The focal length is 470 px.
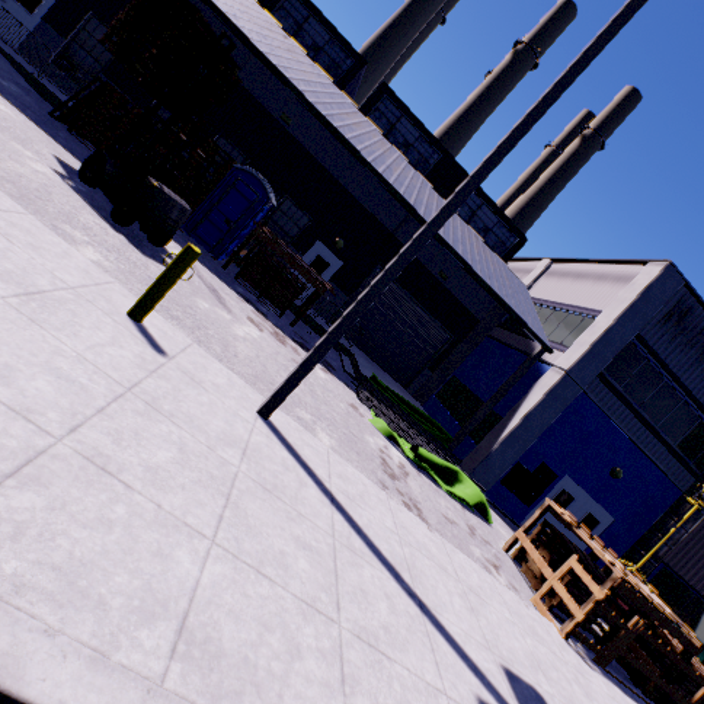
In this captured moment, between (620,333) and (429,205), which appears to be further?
(429,205)

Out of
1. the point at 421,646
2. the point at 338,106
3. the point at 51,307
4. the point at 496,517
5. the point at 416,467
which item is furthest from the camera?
the point at 338,106

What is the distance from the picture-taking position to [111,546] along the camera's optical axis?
299 centimetres

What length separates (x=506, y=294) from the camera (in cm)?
1707

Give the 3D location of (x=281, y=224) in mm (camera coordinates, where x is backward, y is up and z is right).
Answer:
(-20944, 5616, -3009)

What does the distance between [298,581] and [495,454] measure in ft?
42.0

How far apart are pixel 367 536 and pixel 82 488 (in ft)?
11.7

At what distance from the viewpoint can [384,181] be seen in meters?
14.8

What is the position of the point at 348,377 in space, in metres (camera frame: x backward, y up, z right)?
(-15.83, -0.86, -0.06)

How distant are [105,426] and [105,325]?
193 centimetres

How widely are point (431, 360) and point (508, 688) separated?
58.5 feet

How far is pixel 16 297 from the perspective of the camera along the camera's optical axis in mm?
4618

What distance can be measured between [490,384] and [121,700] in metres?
18.3

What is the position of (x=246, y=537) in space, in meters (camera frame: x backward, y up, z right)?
(-4.03, -1.57, -0.87)

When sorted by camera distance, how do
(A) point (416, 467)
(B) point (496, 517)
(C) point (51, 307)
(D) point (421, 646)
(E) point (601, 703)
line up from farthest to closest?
1. (B) point (496, 517)
2. (A) point (416, 467)
3. (E) point (601, 703)
4. (C) point (51, 307)
5. (D) point (421, 646)

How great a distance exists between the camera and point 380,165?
51.5 ft

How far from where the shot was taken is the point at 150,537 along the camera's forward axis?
3274 mm

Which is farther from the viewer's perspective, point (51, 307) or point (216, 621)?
point (51, 307)

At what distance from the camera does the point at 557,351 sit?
16.8 metres

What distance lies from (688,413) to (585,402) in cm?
438

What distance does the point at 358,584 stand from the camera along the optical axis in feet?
15.4

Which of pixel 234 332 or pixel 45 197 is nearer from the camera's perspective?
pixel 45 197

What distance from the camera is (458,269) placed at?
71.3 ft
